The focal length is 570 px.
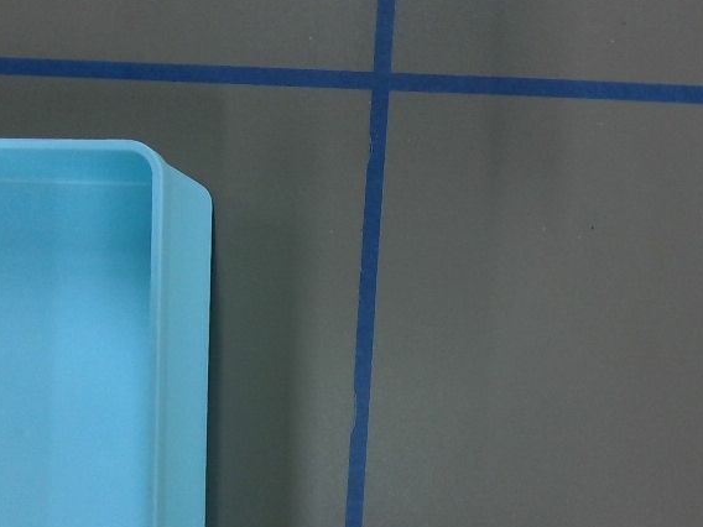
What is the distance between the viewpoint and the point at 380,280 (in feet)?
1.122

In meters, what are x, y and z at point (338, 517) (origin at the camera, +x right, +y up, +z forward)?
(-0.008, -0.156, 0.350)

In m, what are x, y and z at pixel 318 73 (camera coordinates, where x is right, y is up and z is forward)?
(-0.019, 0.112, 0.337)

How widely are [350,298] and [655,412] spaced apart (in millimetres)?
194

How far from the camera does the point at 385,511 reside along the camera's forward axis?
0.349 m

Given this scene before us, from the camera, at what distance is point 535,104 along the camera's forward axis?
0.334 m

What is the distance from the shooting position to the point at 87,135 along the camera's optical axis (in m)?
0.344

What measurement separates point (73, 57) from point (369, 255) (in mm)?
214

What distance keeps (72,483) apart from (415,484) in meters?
0.212

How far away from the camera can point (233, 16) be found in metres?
0.338

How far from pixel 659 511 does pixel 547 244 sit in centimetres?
17.5

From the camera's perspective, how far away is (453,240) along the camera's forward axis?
339 mm

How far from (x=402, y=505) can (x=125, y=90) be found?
0.302m

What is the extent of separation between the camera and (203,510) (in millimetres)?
343

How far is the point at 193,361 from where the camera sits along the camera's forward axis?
30.6cm

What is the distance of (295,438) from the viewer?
34.8 cm

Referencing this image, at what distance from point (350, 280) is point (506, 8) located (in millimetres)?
183

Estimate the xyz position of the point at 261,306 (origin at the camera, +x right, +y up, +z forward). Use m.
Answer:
(-0.054, -0.026, 0.345)
